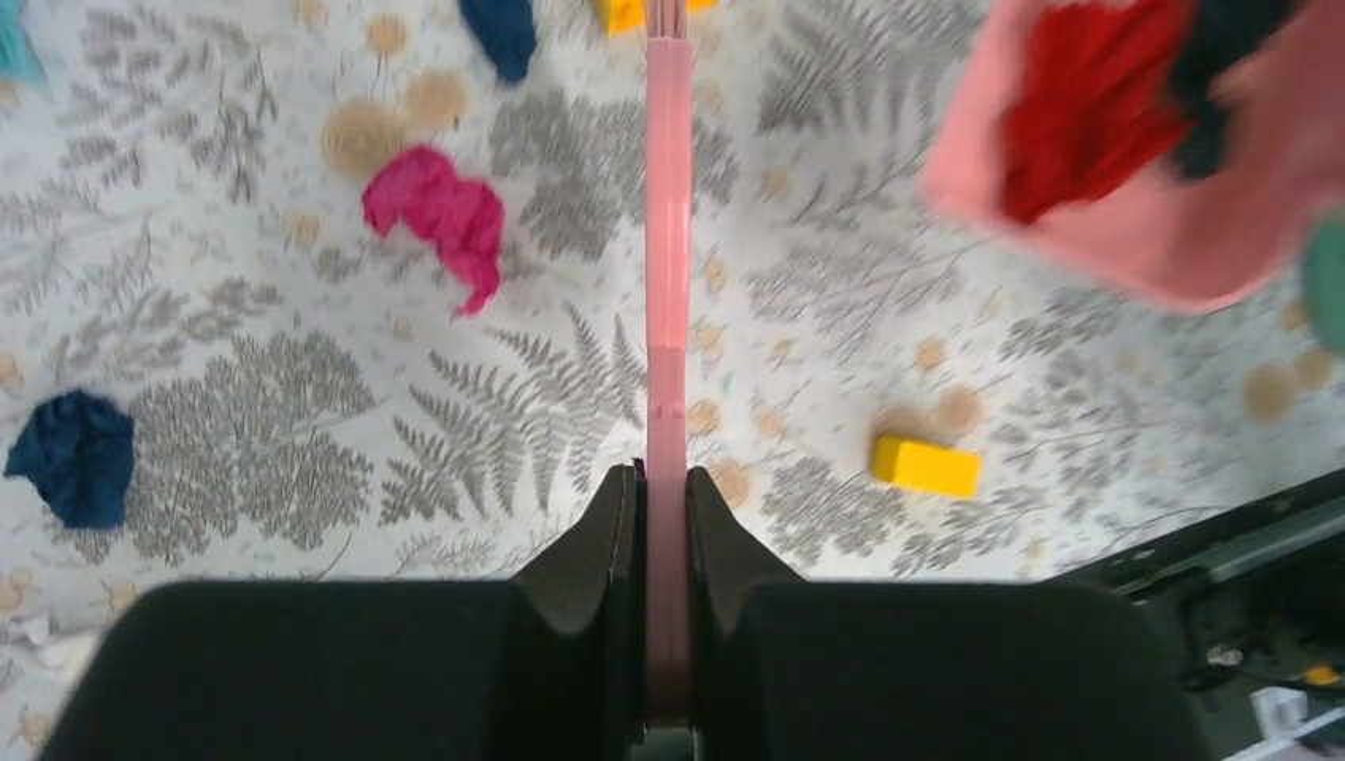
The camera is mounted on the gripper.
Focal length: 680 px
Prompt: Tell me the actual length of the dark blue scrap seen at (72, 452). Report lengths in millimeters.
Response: ~60 mm

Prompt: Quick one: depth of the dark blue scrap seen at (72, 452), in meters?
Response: ~0.299 m

